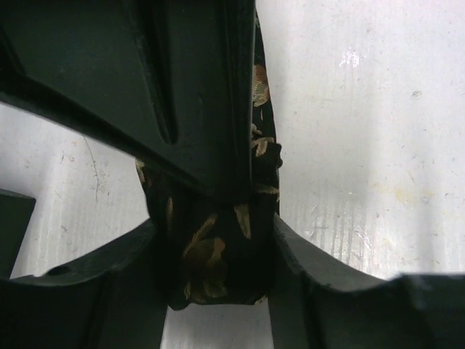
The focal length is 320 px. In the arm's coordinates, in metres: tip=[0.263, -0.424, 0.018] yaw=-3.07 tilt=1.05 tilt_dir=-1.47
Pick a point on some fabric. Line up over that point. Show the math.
Fabric: at (219, 250)
Spot straight below the gripper: (219, 214)
Offset right in the picture ≈ 0.005 m
Offset up in the picture ≈ -0.014 m
Picture right, in the arm's axes = (cos(yaw), sin(yaw)) = (cos(-3.07), sin(-3.07)) = (-0.997, -0.072)
Picture up, in the arm's axes = (-sin(yaw), cos(yaw)) = (0.072, -0.997)
Move = offset right × picture right + offset up × picture up = 0.005 × (-0.997, -0.072) + (-0.014) × (0.072, -0.997) = (-0.006, 0.014) m
New position = tip + move = (0.263, -0.424) + (-0.006, 0.014) = (0.257, -0.410) m
Distance to move = √((-0.006)² + 0.014²) = 0.015 m
Lined up before moving (within 0.02 m)? 0.015 < 0.02, so yes
